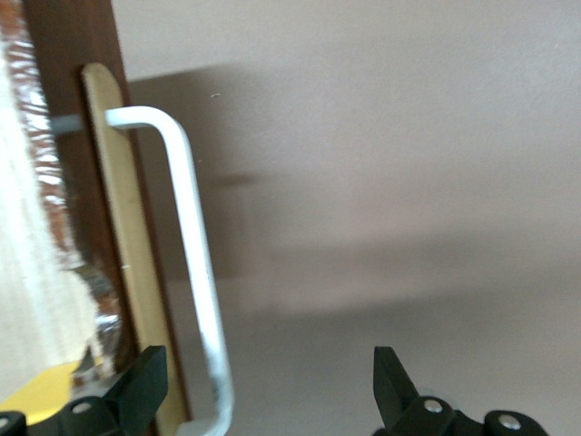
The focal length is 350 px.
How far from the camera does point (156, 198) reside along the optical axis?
1.004 feet

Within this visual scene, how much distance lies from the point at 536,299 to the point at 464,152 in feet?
0.47

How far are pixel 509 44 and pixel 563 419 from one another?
330 mm

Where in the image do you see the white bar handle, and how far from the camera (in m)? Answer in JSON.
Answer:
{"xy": [195, 263], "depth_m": 0.173}

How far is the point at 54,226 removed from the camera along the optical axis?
127 millimetres

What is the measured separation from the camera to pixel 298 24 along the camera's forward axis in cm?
28.0

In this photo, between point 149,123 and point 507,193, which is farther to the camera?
point 507,193

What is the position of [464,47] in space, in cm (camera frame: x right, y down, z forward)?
(13.5, -13.8, 27.6)

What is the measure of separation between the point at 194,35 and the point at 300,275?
0.22 meters

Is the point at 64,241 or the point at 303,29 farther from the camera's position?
the point at 303,29

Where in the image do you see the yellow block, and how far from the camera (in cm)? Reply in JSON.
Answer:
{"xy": [37, 392], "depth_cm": 17.8}

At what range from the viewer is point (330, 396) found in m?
0.33

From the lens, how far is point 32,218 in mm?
191

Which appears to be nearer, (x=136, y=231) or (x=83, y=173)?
(x=83, y=173)

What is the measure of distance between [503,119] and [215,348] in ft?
0.91

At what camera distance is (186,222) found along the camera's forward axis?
0.556ft

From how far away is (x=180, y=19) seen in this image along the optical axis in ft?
0.93

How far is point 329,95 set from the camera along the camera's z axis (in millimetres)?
287

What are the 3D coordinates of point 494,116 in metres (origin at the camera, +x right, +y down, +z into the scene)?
(0.163, -0.085, 0.283)
